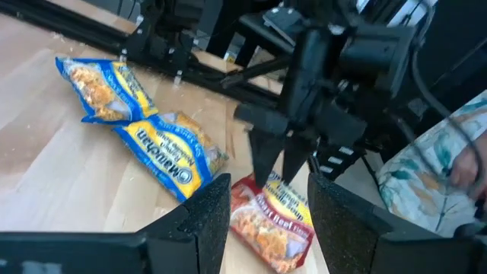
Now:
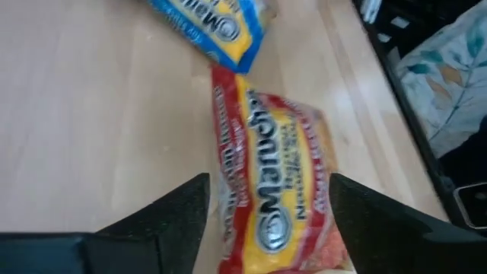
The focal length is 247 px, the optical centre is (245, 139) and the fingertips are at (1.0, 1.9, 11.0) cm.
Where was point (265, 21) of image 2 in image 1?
[214, 167]
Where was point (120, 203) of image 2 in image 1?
out of view
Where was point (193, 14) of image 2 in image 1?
[163, 166]
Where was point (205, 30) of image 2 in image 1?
[170, 175]
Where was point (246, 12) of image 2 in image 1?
[199, 164]
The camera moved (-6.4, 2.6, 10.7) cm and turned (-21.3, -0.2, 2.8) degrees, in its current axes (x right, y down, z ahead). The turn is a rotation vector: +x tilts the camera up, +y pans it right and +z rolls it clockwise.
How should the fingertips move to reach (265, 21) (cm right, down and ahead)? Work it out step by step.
In image 1: (214, 167)
Lens distortion: small
With the camera's turn undone = (214, 167) rotated by (21.3, 0.2, -2.8) degrees = (213, 75)
Disparity in y = 75 - 21 = 54 px
Pixels from centre = 75 - 139 = -64 px
Depth = (focal length · move down - pixels from centre · move ahead) / disparity = (247 · 2.6 - (-64) · 10.7) / 54 = (642.2 - (-684.8)) / 54 = 1327 / 54 = 24.6 cm
Right of the camera = (x - centre x) · depth / focal length = (265 - 245) · 24.6 / 247 = 2.0 cm
Down from the camera = (y - centre y) · depth / focal length = (21 - 139) · 24.6 / 247 = -11.8 cm
Offset = (right, down, depth) - fingertips = (2.0, -11.8, 24.6) - (1.0, 1.9, 11.0) = (1.0, -13.7, 13.6) cm
Would closing now pinch that exact spot? no
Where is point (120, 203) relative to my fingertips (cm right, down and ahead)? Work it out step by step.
In image 1: out of view, so can't triangulate
Estimated depth ≈ 14.5 cm
Right of the camera = (x - centre x) · depth / focal length = (120 - 245) · 14.5 / 247 = -7.3 cm
Down from the camera = (y - centre y) · depth / focal length = (203 - 139) · 14.5 / 247 = 3.8 cm
Offset = (right, down, depth) - fingertips = (-7.3, 3.8, 14.5) - (1.0, 1.9, 11.0) = (-8.3, 1.9, 3.5) cm
Would closing now pinch that exact spot? no
